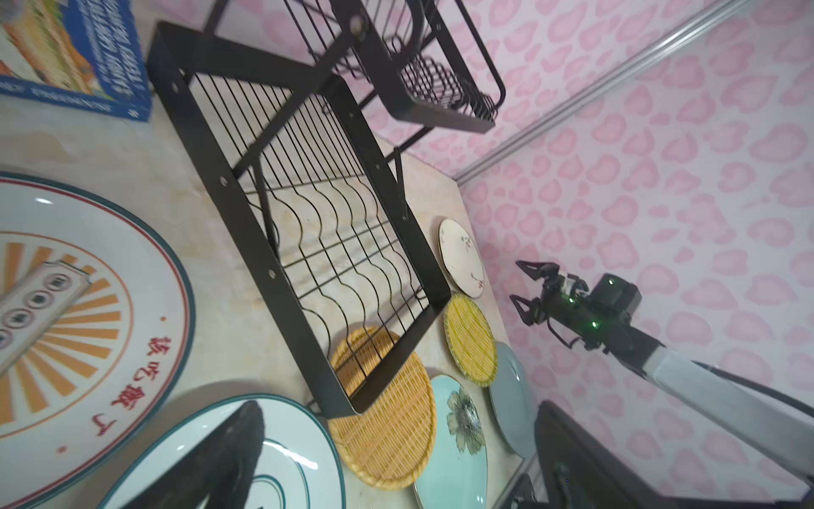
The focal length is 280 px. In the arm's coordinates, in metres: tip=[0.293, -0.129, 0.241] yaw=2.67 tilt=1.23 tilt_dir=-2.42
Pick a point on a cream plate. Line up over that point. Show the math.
Cream plate: at (83, 387)
Going straight down, the gripper lands at: (184, 446)
Offset right in the picture: about -0.070 m
Offset up in the picture: about 0.031 m
Picture right, in the arm's axes = (cos(yaw), sin(yaw)) = (cos(2.67), sin(2.67)) = (-0.891, 0.454)
Picture up, in the arm's axes = (-sin(yaw), cos(yaw)) = (-0.454, -0.891)
Move = offset right * picture right + offset up * picture up = -0.070 * (-0.891, 0.454) + 0.031 * (-0.454, -0.891) = (0.048, -0.059) m
Goal = tip + move = (0.293, -0.129) + (0.048, -0.059) = (0.341, -0.188) m
Length of the move = sqrt(0.048^2 + (-0.059)^2) = 0.076 m
Lined up before the move (within 0.02 m)? 0.076 >= 0.02, so no
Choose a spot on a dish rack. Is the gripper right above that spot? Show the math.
Dish rack: at (306, 191)
Going straight down, the gripper lands at: (184, 446)
Offset right in the picture: about 0.054 m
Offset up in the picture: about 0.301 m
Picture right, in the arm's axes = (cos(yaw), sin(yaw)) = (cos(2.67), sin(2.67)) = (-0.891, 0.454)
Picture up, in the arm's axes = (-sin(yaw), cos(yaw)) = (-0.454, -0.891)
Move = offset right * picture right + offset up * picture up = 0.054 * (-0.891, 0.454) + 0.301 * (-0.454, -0.891) = (-0.185, -0.244) m
Goal = tip + move = (0.293, -0.129) + (-0.185, -0.244) = (0.108, -0.373) m
Length of the move = sqrt((-0.185)^2 + (-0.244)^2) = 0.306 m
Lined up (within 0.02 m)? 0.306 >= 0.02, so no
